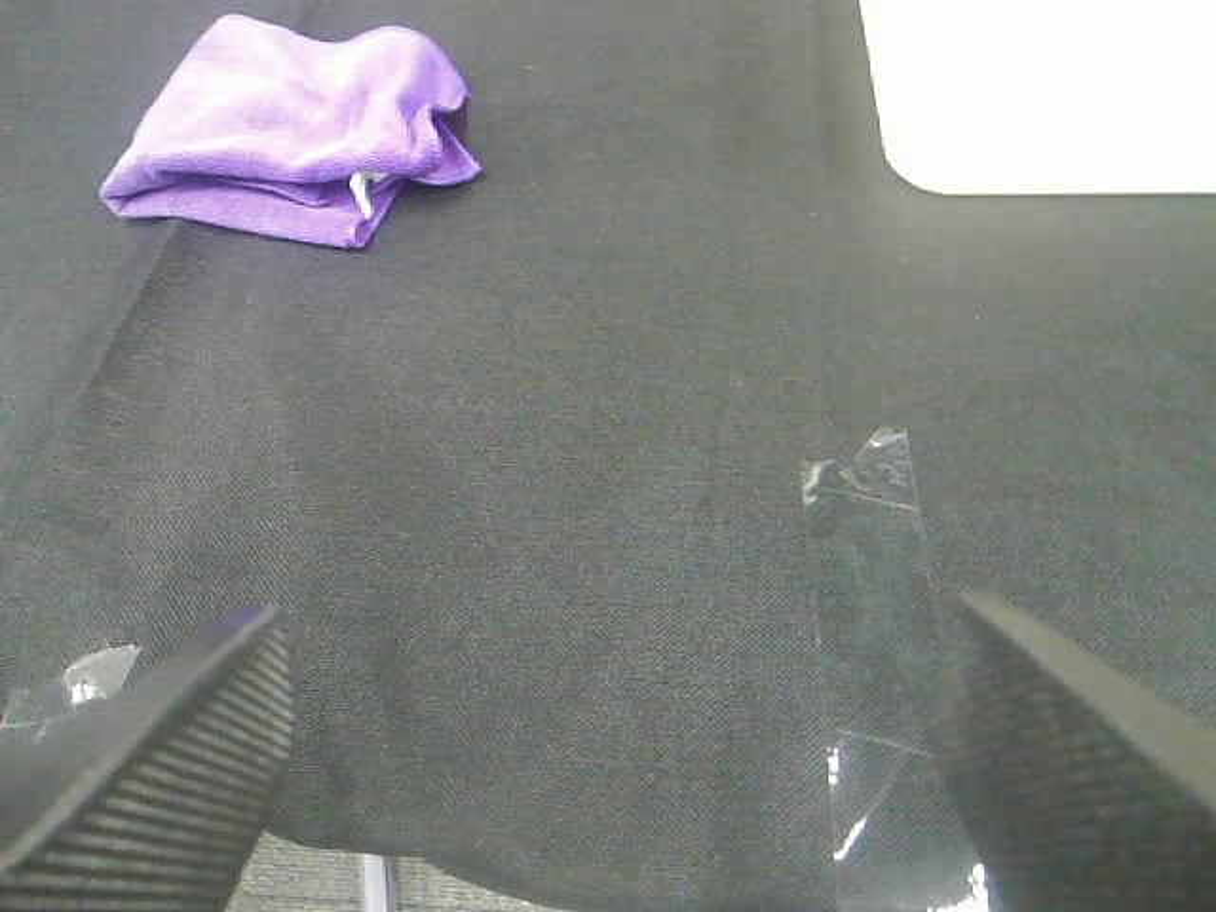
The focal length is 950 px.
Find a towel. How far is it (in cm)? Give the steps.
Location: (280, 133)
Endpoints: (142, 120), (461, 143)
Apparent size = sqrt((461 - 142)**2 + (143 - 120)**2) = 320 px
Actual size ~ 15.3 cm
Distance from the camera = focal length * actual size / apparent size = 950 * 15.3 / 320 = 45.4 cm
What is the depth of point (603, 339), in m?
0.409
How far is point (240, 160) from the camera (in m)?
0.445
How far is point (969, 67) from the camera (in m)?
0.484
